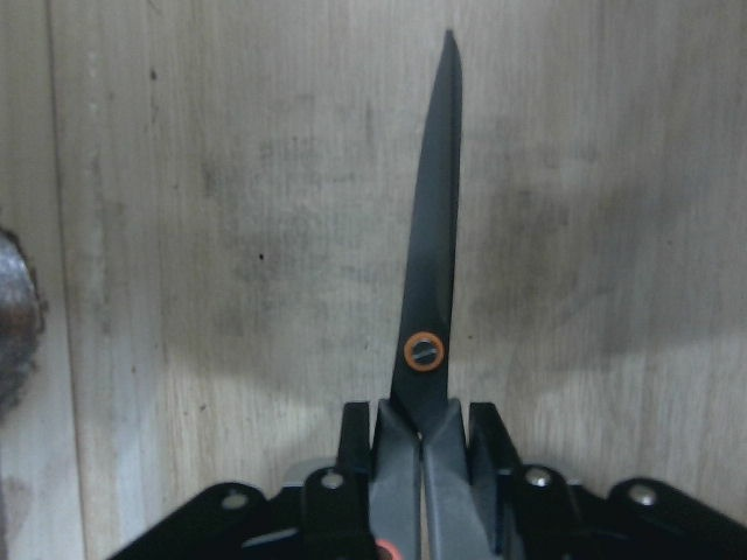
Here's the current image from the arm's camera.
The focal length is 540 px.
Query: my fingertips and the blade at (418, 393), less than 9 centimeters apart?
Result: yes
